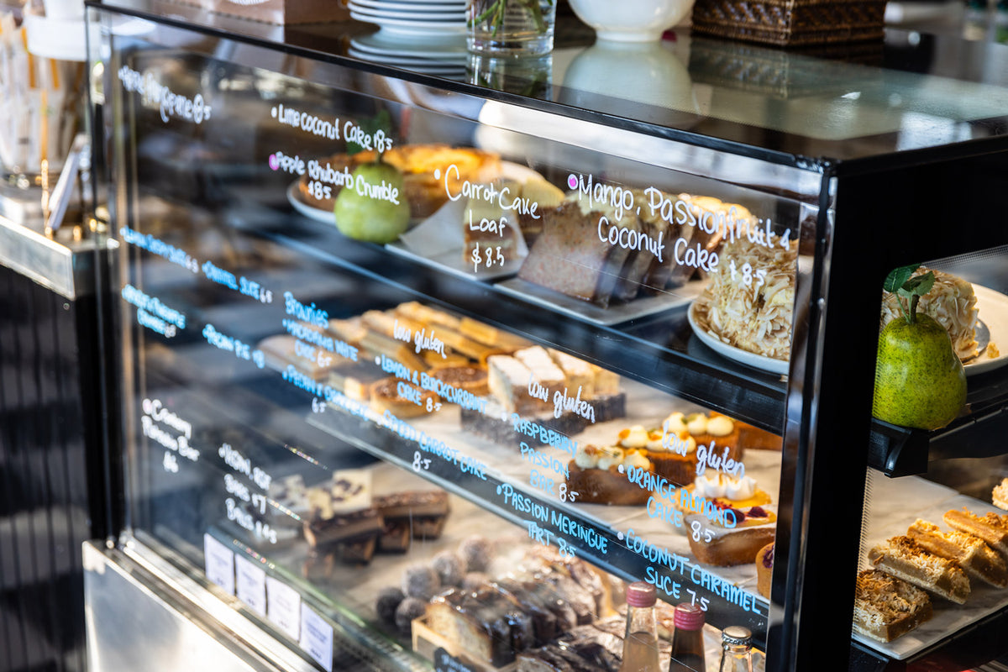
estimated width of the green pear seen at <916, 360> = 6 cm
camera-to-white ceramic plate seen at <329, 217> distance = 161 cm
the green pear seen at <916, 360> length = 12 cm
